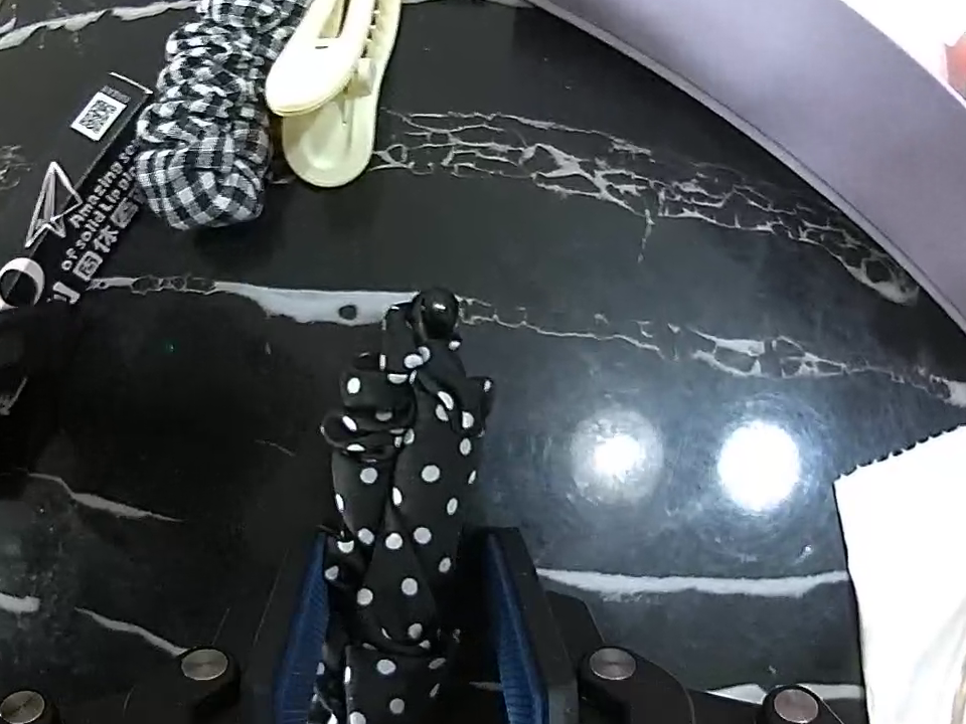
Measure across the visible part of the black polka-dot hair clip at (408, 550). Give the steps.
True span ≈ 2.4 cm
Opposite edges: (328, 539), (458, 557)
Apparent span = √((458 - 328)² + (557 - 539)²) = 131 px
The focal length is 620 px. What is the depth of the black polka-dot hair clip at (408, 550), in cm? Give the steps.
Distance = focal length · true span / apparent span = 620 · 2.4 / 131 = 11.4 cm
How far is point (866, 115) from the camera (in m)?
0.100
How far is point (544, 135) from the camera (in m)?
0.142
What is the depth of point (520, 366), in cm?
13.3
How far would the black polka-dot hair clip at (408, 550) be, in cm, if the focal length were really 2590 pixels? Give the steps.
Distance = focal length · true span / apparent span = 2590 · 2.4 / 131 = 47.5 cm
